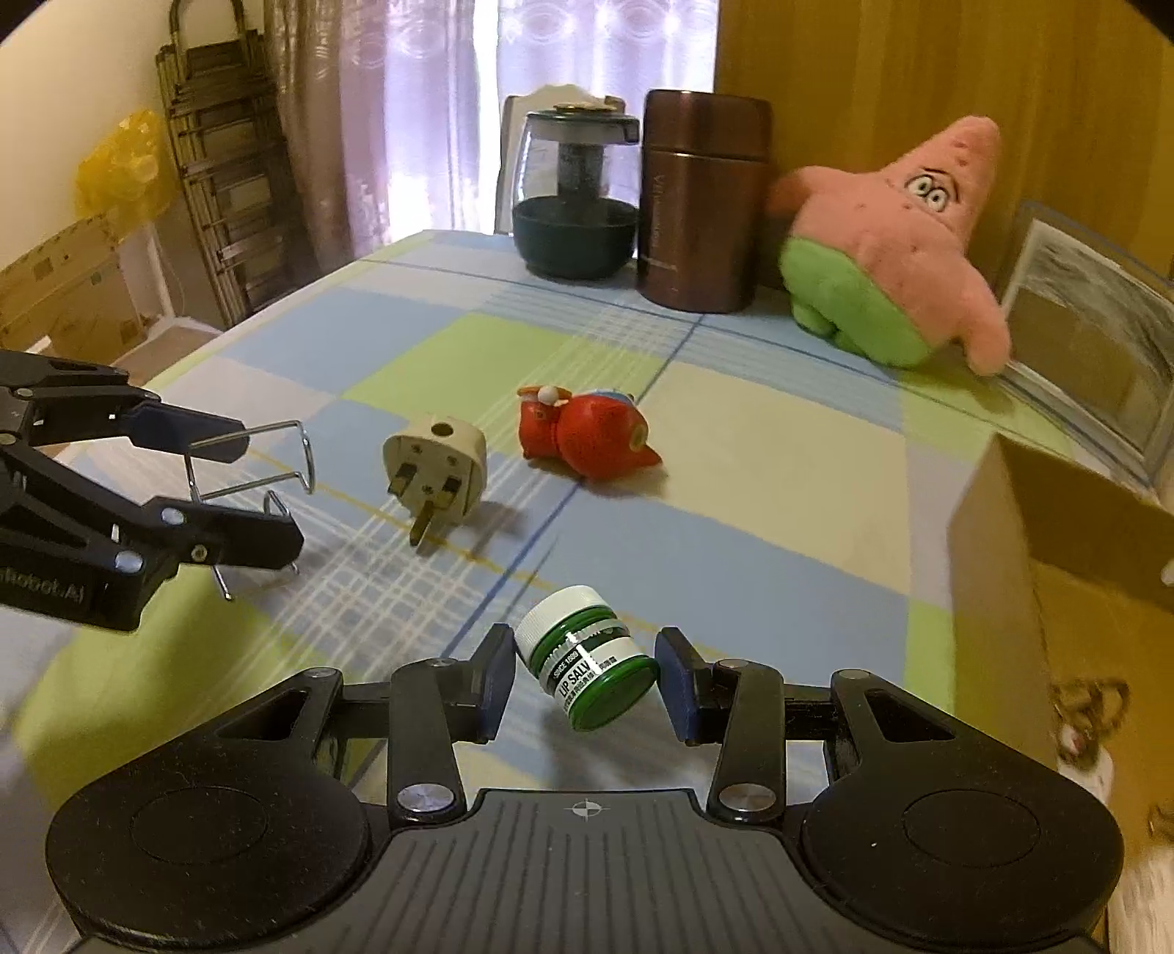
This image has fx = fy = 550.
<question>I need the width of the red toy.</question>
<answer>4.0 centimeters</answer>
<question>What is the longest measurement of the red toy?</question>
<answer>6.4 centimeters</answer>
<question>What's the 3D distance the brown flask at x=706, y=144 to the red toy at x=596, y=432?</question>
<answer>28.4 centimeters</answer>
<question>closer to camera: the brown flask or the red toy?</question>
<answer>the red toy</answer>
